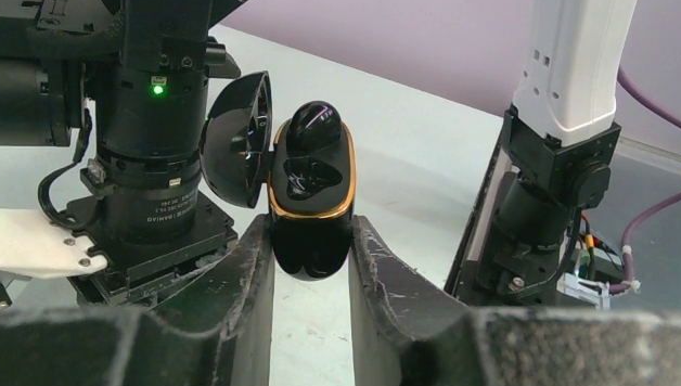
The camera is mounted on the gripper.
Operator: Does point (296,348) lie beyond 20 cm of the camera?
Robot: yes
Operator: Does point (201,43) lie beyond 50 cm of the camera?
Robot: no
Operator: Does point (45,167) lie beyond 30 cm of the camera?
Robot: yes
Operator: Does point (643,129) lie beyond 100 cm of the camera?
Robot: no
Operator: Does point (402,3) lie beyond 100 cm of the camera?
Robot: no
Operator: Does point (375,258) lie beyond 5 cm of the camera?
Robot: yes
